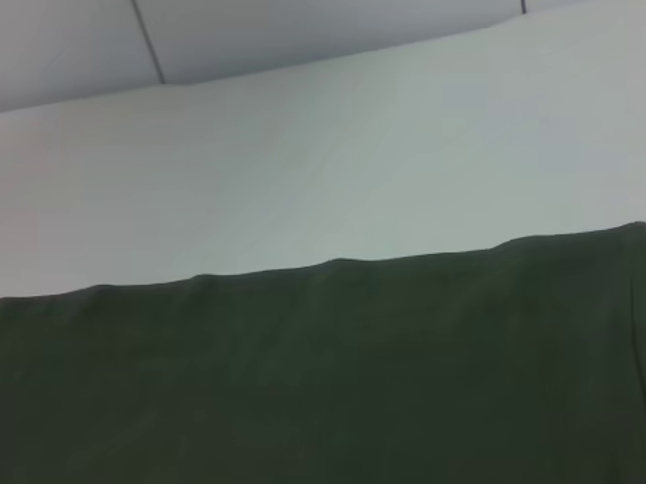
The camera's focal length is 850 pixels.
| range the surface at <344, 76> to the shirt at <297, 431> (centimetres) | 50.0 |
| less depth (the surface at <214, 257> vs the shirt at <297, 431>) | shirt at <297, 431> |
| the surface at <4, 366> to the surface at <270, 361> straight line (centimetres) | 16.6 |
| dist the surface at <436, 97> to the surface at <58, 150> (centimetres) | 37.2 |
| the surface at <58, 150> z-depth (centimetres) | 83.2 |
